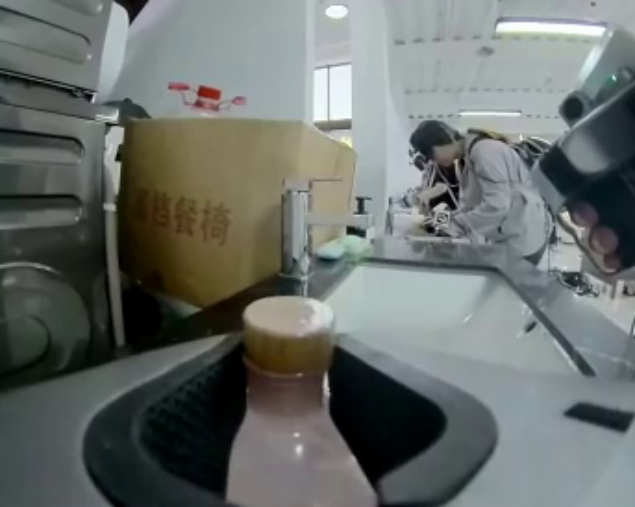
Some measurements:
Prompt: The surface at [210, 36] or the surface at [504, 123], farther from camera?
Response: The surface at [504, 123]

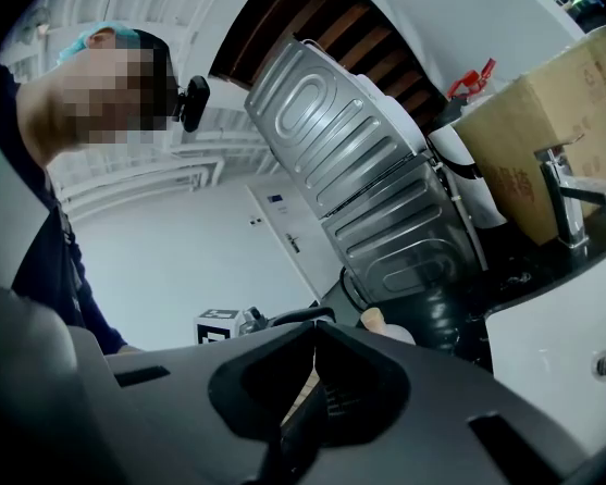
Prompt: The surface at [397, 239] or the surface at [220, 288], farther from camera?
Response: The surface at [220, 288]

